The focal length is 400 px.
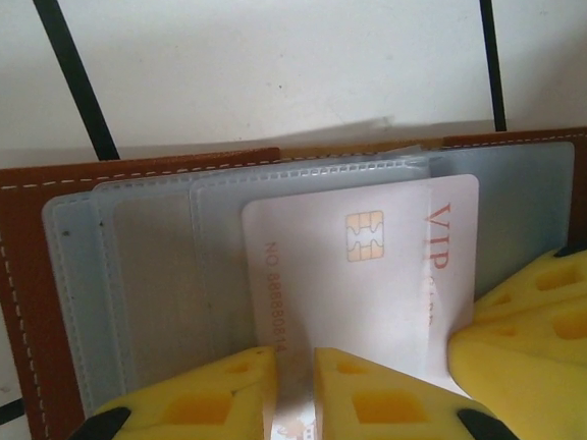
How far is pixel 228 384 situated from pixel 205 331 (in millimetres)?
17

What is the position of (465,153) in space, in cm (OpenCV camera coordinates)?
(4.2, -1.6, 10.0)

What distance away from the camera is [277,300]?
88 mm

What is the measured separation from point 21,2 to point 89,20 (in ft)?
0.036

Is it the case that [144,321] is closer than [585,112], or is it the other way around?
[144,321]

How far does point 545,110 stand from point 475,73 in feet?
0.093

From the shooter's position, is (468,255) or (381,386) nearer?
(381,386)

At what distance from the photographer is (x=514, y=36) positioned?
0.109 meters

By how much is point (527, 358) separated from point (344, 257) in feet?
0.138

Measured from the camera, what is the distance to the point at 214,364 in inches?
3.14

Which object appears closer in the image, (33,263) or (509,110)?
(33,263)

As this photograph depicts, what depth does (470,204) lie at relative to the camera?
3.89 inches

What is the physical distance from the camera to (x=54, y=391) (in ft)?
0.260

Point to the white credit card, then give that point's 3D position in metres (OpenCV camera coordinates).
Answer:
(370,268), at (0.018, 0.011, 0.093)

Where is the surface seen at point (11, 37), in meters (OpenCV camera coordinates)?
(-0.051, -0.033, 0.072)

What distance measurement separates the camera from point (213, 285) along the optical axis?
84 millimetres

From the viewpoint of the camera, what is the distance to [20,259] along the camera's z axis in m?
0.073

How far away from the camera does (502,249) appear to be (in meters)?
0.112

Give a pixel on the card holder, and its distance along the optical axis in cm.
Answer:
(13, 278), 7.3 cm
